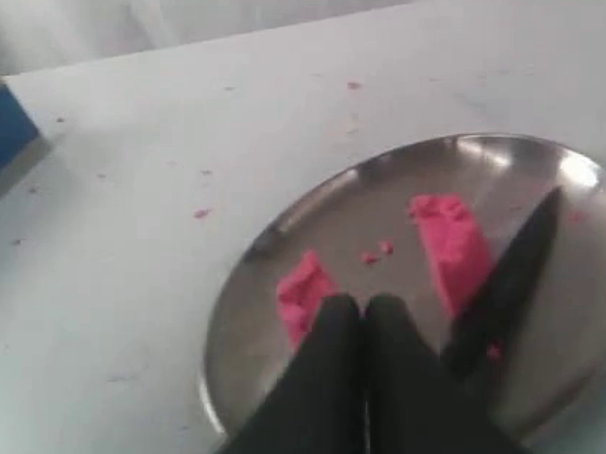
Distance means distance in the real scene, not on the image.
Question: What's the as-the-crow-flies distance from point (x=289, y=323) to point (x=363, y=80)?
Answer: Around 33 centimeters, point to point.

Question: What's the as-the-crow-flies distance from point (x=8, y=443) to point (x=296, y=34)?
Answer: Around 54 centimeters, point to point.

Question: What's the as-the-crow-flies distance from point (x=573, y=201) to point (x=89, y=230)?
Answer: Around 40 centimeters, point to point.

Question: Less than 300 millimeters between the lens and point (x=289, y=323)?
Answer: no

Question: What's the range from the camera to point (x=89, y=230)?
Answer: About 62 centimeters.

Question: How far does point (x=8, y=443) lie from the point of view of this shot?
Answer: 45 centimeters from the camera.

